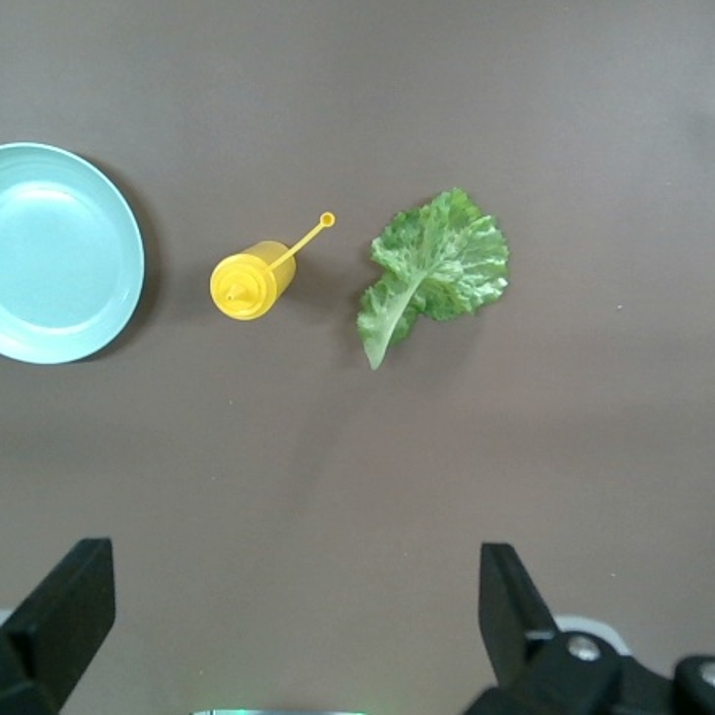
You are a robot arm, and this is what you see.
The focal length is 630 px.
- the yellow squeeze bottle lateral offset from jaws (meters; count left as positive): 0.050
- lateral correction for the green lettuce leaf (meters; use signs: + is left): -0.103
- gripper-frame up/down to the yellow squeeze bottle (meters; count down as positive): -0.063
